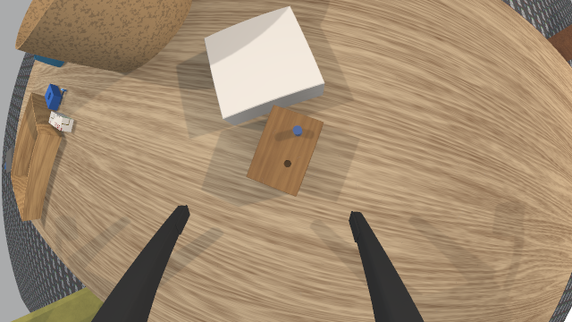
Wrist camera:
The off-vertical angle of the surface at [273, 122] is 90 deg.
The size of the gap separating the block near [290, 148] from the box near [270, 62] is 0.006m.
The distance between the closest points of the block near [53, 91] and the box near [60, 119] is 0.034m.
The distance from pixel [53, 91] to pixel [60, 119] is 0.116m.
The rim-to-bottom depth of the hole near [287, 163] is 0.007m.
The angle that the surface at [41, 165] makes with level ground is 90 deg.
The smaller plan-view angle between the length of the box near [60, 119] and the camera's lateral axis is 18 deg.
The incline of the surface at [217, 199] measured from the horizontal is 0 deg.
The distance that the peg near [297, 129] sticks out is 0.010m.
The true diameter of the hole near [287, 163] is 0.006m.
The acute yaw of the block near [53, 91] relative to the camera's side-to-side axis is 38 deg.
